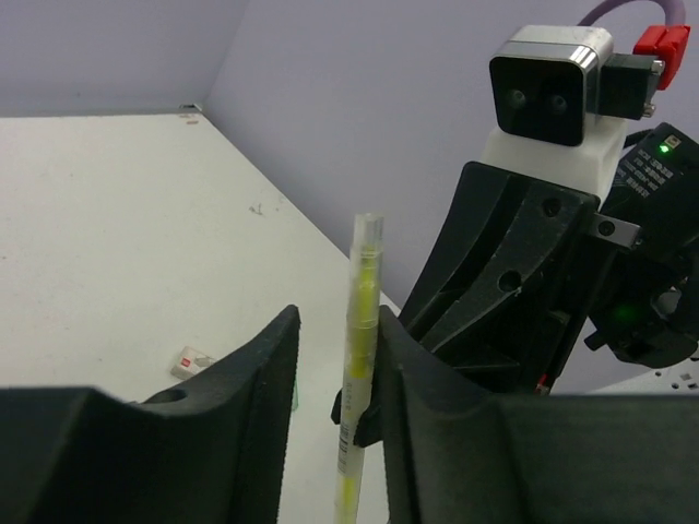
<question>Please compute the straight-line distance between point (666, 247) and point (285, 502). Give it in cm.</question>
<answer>39.7</answer>
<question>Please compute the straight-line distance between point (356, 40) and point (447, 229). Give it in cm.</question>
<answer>64.7</answer>
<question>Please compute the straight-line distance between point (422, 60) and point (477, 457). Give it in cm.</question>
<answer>73.5</answer>
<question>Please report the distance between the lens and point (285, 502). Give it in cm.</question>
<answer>42.4</answer>
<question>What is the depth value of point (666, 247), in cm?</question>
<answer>21.9</answer>
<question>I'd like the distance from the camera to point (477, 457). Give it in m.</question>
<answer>0.039</answer>
